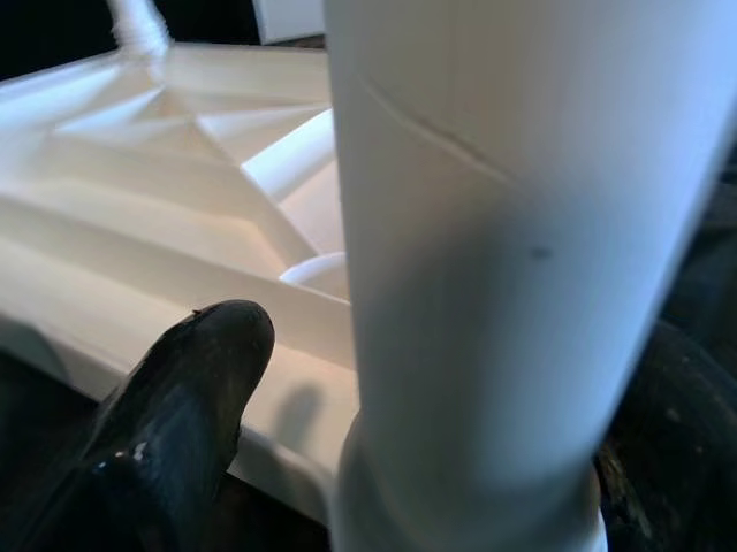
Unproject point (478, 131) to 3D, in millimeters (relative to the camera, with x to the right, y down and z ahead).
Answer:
(11, -14, 48)

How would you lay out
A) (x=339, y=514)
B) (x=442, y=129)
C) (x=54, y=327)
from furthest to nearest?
1. (x=54, y=327)
2. (x=339, y=514)
3. (x=442, y=129)

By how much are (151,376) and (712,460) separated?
2.91 inches

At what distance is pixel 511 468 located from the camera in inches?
2.36

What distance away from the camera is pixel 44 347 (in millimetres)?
169

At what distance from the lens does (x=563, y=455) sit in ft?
0.202

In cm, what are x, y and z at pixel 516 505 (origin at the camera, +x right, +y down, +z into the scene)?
(2.0, 3.2, 6.4)

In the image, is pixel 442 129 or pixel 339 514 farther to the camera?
pixel 339 514

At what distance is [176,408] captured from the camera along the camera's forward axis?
0.205ft

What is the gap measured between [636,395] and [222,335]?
6.4cm

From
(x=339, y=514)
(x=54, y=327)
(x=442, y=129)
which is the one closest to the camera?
(x=442, y=129)

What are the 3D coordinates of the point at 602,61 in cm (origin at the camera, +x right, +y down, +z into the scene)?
(2.2, -2.0, 4.3)

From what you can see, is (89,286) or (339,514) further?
(89,286)

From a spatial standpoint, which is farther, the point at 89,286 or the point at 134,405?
the point at 89,286

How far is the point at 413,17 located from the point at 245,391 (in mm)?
64

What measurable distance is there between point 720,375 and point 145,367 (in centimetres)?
7.9

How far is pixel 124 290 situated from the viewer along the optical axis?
187mm

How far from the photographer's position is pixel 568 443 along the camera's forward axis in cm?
6.1

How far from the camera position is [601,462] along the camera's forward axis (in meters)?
0.069

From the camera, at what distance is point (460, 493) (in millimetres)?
63

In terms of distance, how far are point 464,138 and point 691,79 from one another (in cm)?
2.1

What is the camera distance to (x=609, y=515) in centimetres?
6.7

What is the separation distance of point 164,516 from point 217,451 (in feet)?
0.039
